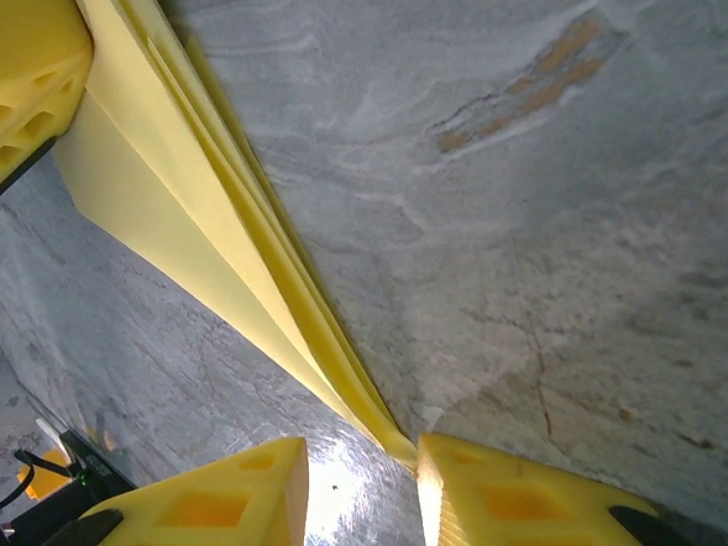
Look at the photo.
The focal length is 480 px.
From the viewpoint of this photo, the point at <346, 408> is 10 cm away.
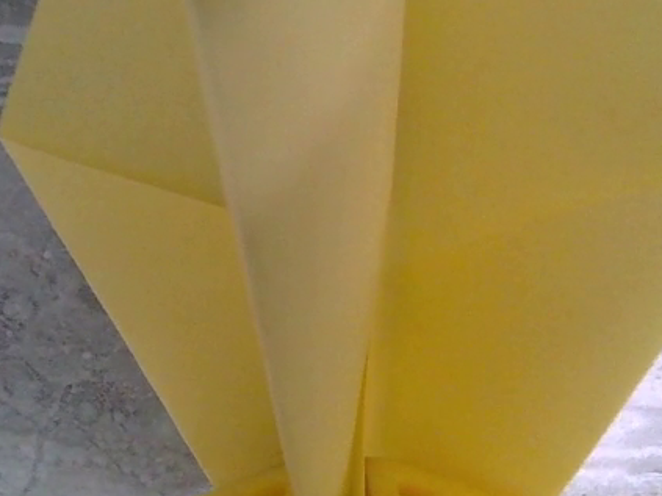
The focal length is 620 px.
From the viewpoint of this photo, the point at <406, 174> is 7 cm away.
